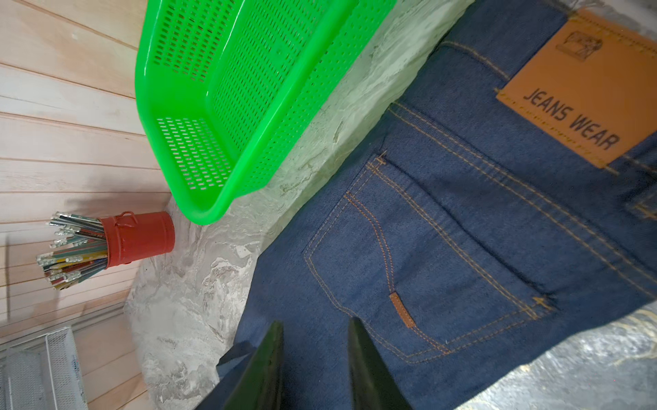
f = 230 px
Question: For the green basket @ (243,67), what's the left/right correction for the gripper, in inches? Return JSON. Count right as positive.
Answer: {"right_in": -3.7}

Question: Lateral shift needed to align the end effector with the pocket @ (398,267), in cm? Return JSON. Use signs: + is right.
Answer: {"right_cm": 7.9}

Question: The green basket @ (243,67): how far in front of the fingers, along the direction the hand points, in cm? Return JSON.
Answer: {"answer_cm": 31.8}

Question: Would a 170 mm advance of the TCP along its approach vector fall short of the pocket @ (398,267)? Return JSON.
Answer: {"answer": false}

